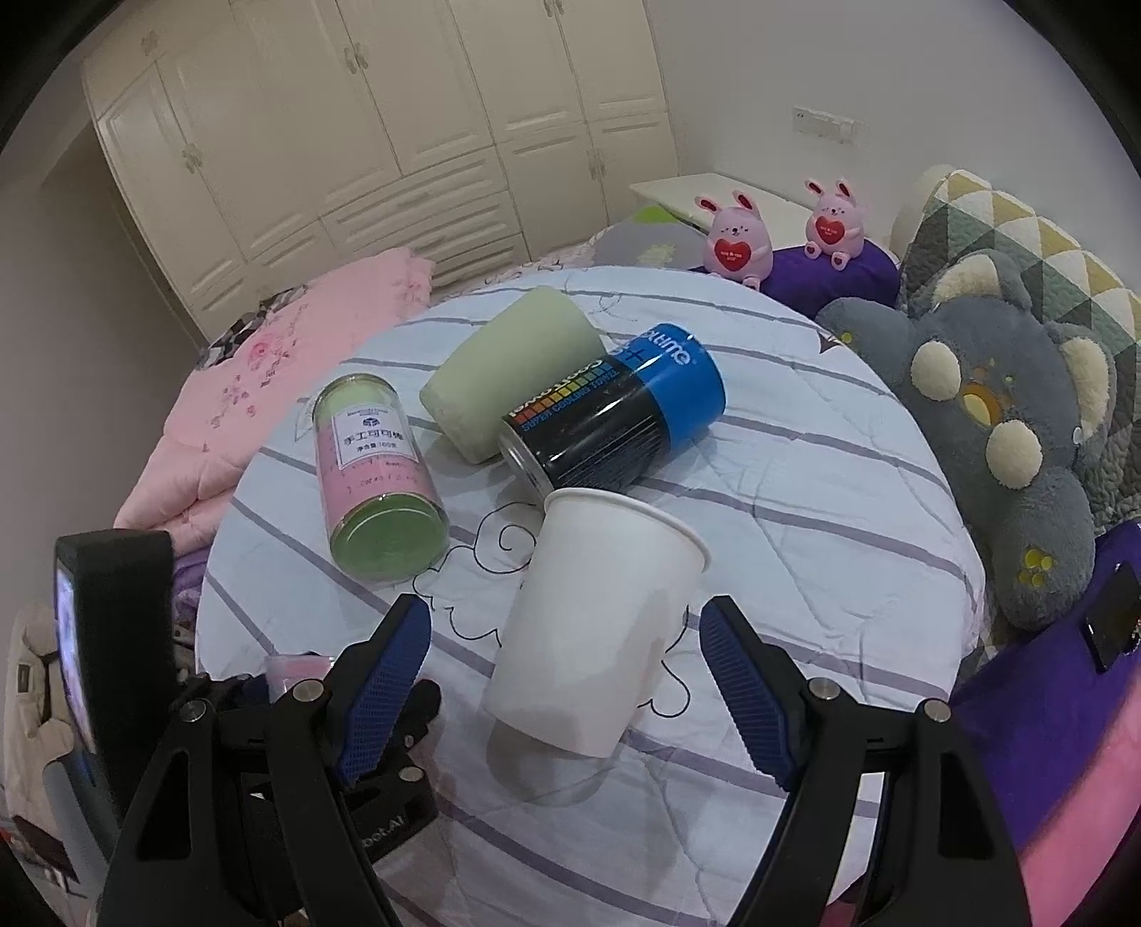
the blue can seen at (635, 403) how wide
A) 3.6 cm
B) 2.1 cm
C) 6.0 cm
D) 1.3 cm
C
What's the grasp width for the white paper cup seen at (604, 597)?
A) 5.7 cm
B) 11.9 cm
A
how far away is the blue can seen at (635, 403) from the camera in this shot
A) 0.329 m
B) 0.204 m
B
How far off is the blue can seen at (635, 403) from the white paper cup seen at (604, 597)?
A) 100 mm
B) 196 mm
A
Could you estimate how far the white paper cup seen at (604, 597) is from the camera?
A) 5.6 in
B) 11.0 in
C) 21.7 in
A
